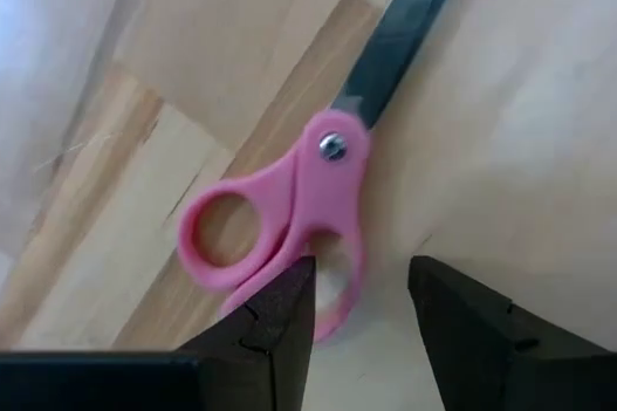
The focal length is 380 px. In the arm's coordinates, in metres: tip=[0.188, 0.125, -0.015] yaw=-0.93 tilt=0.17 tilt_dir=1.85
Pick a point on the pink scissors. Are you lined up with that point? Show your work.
Pink scissors: pixel (294, 218)
Where the gripper would land: (367, 270)
Gap right in the picture: about -0.018 m
Gap up in the picture: about 0.020 m
Picture right, in the arm's axes = (cos(yaw), sin(yaw)) = (cos(-0.93), sin(-0.93)) = (0.598, -0.802)
Picture up, in the arm's axes = (-sin(yaw), cos(yaw)) = (0.802, 0.598)
Move = gap right * picture right + gap up * picture up = -0.018 * (0.598, -0.802) + 0.020 * (0.802, 0.598) = (0.005, 0.026) m
Goal = tip + move = (0.188, 0.125) + (0.005, 0.026) = (0.193, 0.151) m
Distance to move = sqrt(0.005^2 + 0.026^2) = 0.026 m
Lined up (within 0.02 m)? 0.026 >= 0.02, so no
